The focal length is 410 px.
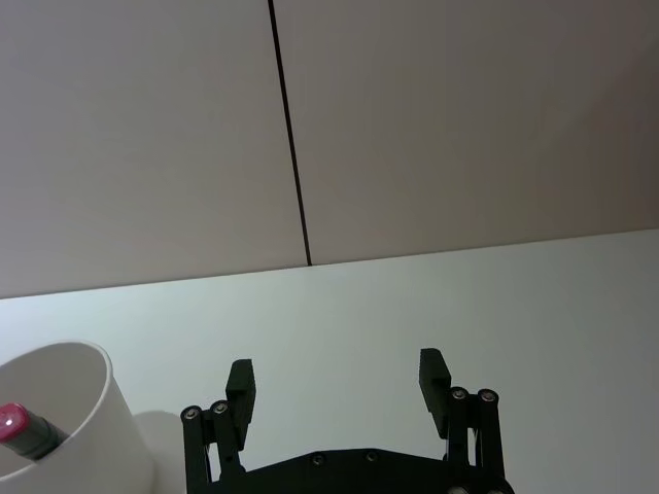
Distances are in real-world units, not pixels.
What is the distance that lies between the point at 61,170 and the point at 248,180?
0.660 feet

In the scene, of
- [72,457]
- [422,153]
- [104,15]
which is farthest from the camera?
[422,153]

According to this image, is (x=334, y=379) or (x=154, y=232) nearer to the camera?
(x=334, y=379)

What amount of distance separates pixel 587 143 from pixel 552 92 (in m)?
0.08

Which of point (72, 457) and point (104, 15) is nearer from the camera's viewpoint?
point (72, 457)

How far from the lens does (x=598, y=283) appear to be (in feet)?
1.51

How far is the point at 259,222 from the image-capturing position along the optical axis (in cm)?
48.8

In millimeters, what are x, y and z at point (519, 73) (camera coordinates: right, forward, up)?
(191, 407, 176)

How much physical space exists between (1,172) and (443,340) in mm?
499

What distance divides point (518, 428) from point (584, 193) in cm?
31.1

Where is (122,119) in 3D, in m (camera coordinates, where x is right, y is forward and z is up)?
(-0.213, 0.409, 0.130)

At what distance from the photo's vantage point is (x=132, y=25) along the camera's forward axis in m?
0.36

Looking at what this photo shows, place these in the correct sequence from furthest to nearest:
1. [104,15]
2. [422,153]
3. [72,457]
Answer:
[422,153], [104,15], [72,457]

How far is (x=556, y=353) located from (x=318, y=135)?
1.062 ft

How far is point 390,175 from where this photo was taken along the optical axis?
46.4 centimetres

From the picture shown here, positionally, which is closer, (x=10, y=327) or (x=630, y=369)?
(x=630, y=369)

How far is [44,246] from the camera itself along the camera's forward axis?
48.7cm

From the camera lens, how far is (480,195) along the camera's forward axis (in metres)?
0.48

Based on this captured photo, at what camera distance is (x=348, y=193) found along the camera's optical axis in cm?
47.4

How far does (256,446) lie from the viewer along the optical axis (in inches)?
13.14

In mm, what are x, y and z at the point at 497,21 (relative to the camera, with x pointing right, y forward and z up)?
(157, 378, 214)

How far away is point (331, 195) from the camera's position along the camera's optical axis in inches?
18.63

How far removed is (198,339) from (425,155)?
322 millimetres
